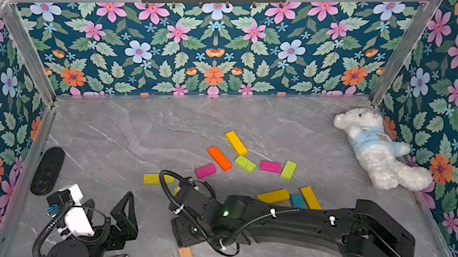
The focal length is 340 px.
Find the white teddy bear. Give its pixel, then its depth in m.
(369, 136), 0.992 m
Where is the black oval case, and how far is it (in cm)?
(49, 168), 100.8 cm
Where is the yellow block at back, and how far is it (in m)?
(235, 141), 1.093 m
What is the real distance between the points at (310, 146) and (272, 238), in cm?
61.3
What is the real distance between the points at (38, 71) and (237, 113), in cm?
68.7
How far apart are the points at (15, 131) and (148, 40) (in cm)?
50.4
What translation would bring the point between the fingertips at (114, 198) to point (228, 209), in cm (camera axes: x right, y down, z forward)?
22.1, 0.9, -5.6
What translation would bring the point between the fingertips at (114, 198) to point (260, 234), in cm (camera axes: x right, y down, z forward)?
26.7, 3.6, -11.8
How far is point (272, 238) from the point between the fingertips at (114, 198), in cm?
31.4
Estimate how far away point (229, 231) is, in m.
0.592
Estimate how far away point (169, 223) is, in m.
0.933
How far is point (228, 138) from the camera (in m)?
1.100
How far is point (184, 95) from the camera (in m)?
1.264
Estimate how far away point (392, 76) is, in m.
1.159
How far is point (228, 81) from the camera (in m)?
1.217
